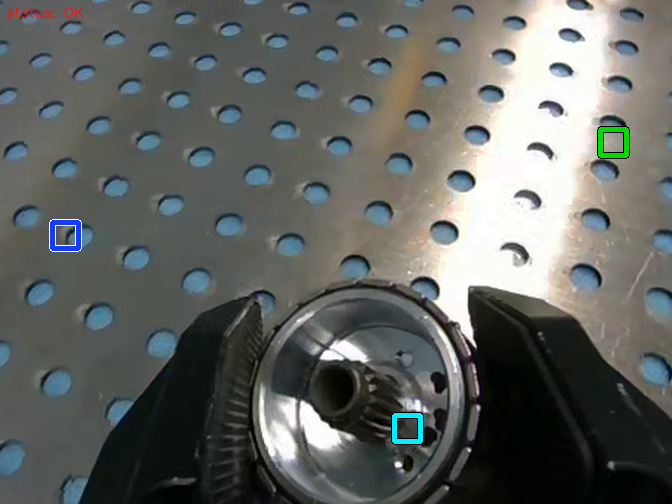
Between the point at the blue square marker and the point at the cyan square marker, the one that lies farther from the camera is the point at the blue square marker.
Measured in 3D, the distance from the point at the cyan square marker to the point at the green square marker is 100 mm.
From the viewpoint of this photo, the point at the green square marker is 150 mm away.
